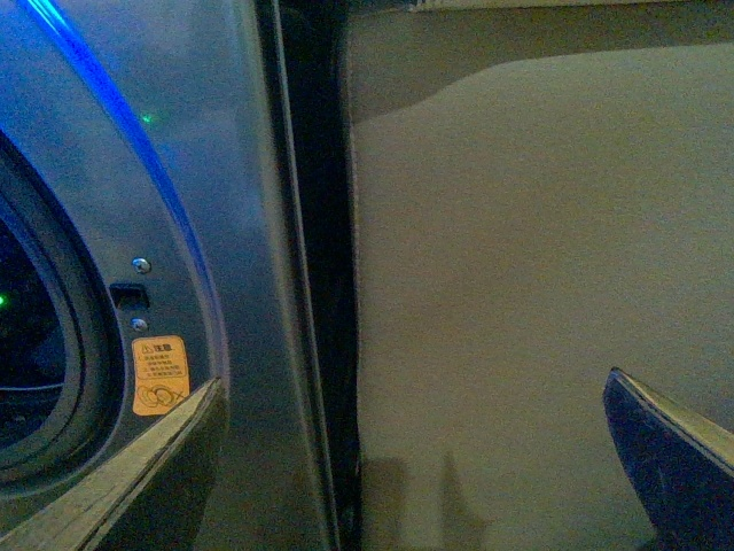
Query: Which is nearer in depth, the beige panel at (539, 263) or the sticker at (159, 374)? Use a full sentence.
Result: Depth-wise, of the beige panel at (539, 263) and the sticker at (159, 374), the nearer is the beige panel.
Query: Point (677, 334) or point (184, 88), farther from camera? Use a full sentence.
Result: Between point (677, 334) and point (184, 88), the object deeper in the scene is point (677, 334).
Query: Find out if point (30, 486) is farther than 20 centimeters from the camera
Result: Yes
